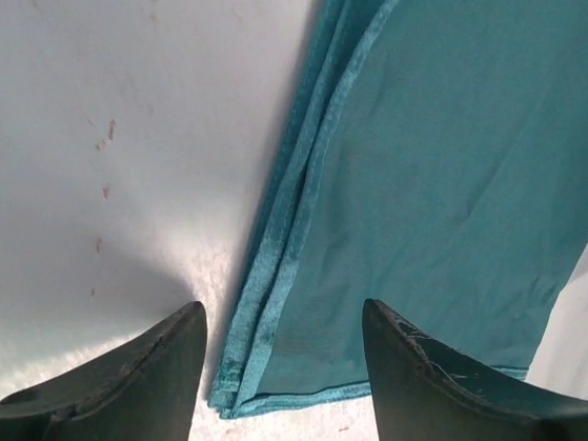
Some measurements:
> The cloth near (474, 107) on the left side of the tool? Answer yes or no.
No.
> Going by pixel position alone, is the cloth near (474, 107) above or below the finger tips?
Above.
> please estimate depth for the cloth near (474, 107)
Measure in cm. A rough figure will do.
18
